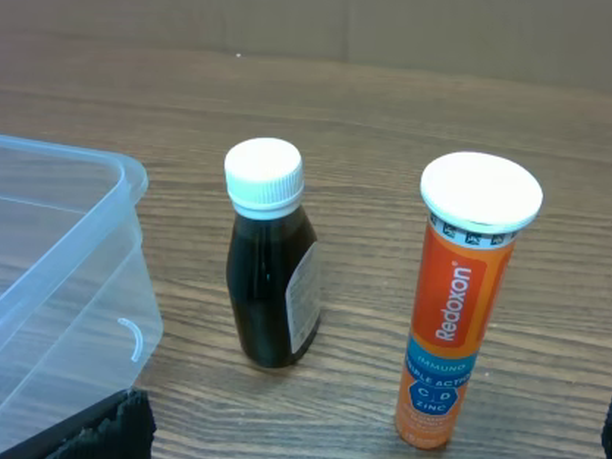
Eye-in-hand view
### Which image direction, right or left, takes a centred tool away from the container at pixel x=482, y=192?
left

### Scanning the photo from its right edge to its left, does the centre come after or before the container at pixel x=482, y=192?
after

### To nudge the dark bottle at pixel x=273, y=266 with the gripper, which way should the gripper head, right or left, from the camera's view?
left

